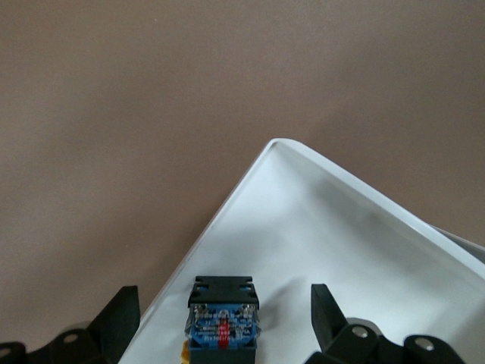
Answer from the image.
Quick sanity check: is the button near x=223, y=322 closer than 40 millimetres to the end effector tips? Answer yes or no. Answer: Yes
